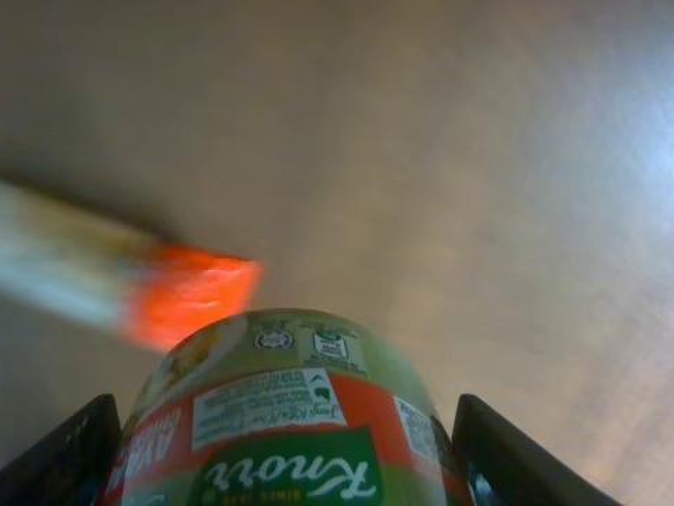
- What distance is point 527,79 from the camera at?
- Approximately 25.4 cm.
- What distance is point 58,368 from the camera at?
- Approximately 36.9 cm.
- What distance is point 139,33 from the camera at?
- Approximately 28.2 cm.
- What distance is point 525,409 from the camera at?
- Approximately 30.5 cm.
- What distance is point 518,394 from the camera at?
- Approximately 30.3 cm.
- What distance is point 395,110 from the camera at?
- Approximately 27.0 cm.
